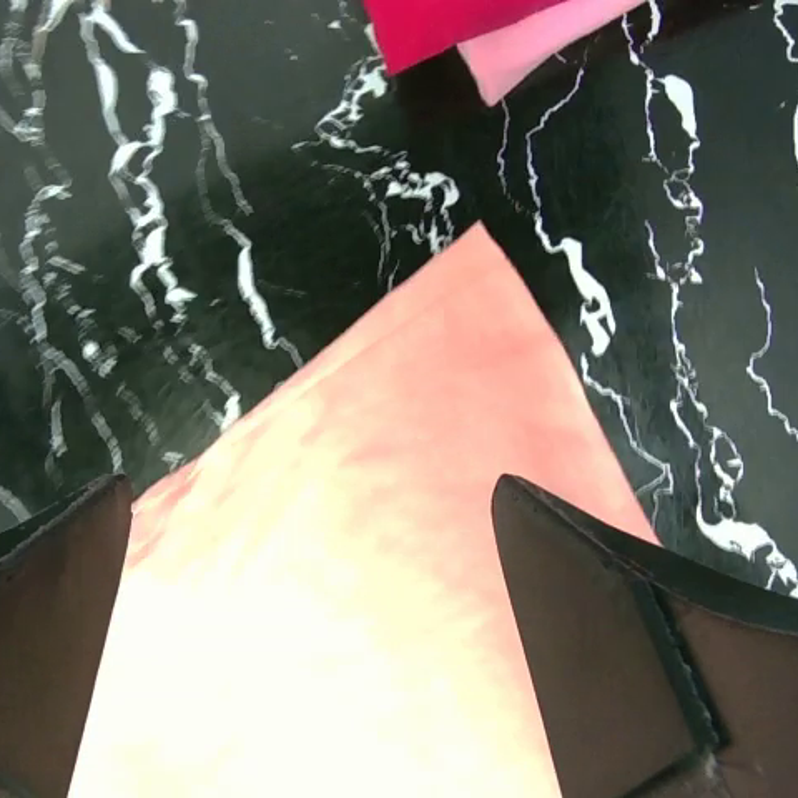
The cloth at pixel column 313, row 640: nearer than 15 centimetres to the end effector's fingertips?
No.
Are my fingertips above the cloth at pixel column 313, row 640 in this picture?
Yes.
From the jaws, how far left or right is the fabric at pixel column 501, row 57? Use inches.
Right: 2.9 inches.
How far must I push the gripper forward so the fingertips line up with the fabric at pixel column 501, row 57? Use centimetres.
18.4 centimetres.
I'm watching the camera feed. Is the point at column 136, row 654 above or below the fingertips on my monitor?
Below.
